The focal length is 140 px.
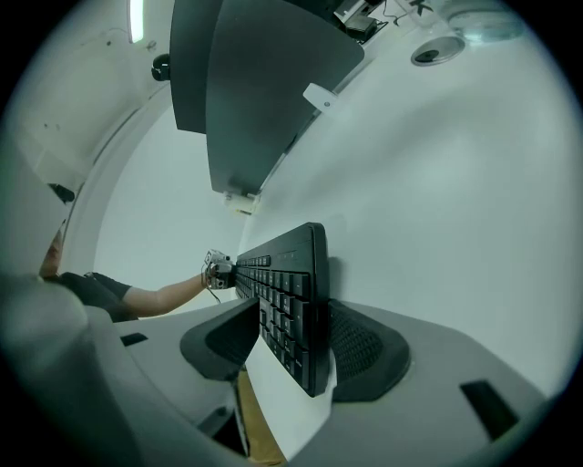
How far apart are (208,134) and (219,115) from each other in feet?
0.286

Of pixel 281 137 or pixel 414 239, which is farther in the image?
pixel 281 137

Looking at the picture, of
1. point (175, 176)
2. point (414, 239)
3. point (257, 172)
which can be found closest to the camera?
point (414, 239)

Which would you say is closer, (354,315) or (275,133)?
(354,315)

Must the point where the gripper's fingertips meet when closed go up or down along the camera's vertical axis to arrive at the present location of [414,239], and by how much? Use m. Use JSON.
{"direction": "up", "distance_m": 0.048}

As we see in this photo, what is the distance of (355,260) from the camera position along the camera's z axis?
0.106m

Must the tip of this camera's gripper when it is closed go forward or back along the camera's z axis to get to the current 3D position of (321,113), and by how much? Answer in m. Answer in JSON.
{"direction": "forward", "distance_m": 0.139}

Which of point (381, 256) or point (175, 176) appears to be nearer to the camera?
point (381, 256)

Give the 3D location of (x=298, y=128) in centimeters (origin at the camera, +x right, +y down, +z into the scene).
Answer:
(1.5, -25.1, 28.9)

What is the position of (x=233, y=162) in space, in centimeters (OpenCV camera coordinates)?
(-20.9, -24.4, 44.1)

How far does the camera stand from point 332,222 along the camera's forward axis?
14.5 cm

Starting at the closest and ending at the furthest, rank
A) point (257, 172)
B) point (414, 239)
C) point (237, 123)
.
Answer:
point (414, 239), point (237, 123), point (257, 172)

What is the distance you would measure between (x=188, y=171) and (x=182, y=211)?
0.373 meters

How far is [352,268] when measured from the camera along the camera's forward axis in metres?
0.107

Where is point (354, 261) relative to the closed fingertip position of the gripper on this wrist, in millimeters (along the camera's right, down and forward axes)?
(59, -28, 0)

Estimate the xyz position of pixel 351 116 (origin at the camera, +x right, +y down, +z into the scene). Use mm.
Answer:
(80, -155, 145)

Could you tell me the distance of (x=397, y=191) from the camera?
0.267 feet

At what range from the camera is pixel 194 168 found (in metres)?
1.062

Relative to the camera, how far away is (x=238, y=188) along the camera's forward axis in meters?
0.619

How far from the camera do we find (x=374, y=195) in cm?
10.0

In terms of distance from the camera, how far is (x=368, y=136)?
0.371 ft

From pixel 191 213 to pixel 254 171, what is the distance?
0.976 metres

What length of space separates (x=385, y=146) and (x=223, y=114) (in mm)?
364

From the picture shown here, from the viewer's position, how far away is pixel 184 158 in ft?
3.362

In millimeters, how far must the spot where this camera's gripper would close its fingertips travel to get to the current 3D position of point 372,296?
68

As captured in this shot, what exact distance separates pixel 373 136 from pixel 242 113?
12.10 inches

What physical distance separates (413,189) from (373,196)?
0.111ft
